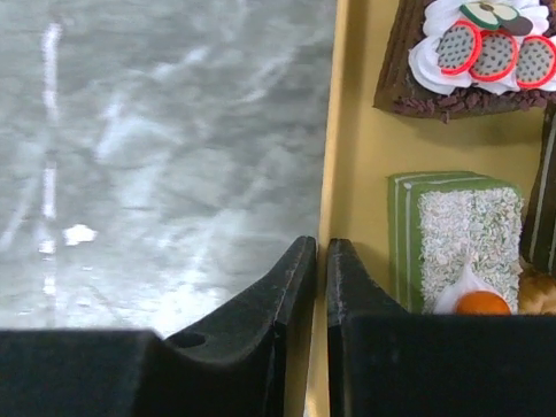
1. Depth to the spot at pixel [494, 157], please. [centimeters] Digits only.
14.7
2. does the camera sit more than 30 centimeters from the spot at pixel [83, 317]
Answer yes or no.
no
3. Looking at this photo, what's the depth of the spot at pixel [264, 198] in centimeters? Digits only.
16.0
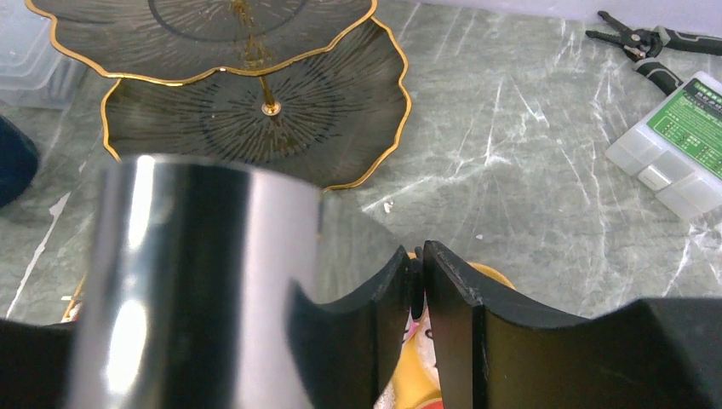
4. Depth to the spot at pixel [383, 175], please. [centimeters] Digits only.
31.5
5. does the camera sit more than 64 centimeters from the spot at pixel [482, 248]
Answer yes or no.
no
6. Looking at this photo, what's the depth of the spot at pixel [401, 364] in centimeters? Digits only.
24.9
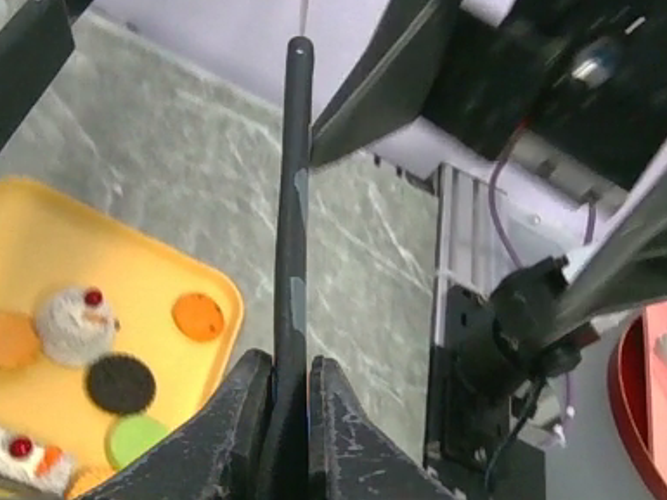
7. Depth to the spot at pixel [532, 198], please. [centimeters] Digits only.
92.5
8. does the camera sit more than 30 centimeters from the spot at pixel [255, 201]
Answer yes or no.
yes
9. Looking at this photo, what's the depth of the spot at pixel [506, 38] in centimeters? Digits only.
27.1
